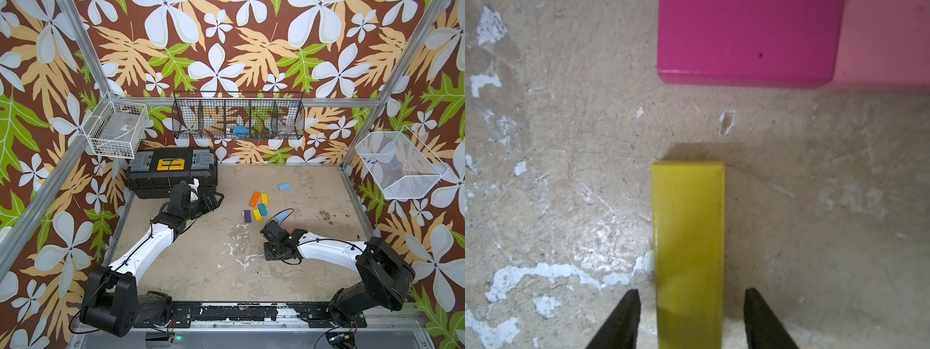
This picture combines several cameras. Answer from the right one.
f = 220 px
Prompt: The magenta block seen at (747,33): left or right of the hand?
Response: Right

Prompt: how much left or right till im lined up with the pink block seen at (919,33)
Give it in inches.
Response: Right: 2.8 inches

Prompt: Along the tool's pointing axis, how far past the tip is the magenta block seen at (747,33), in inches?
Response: Approx. 0.9 inches

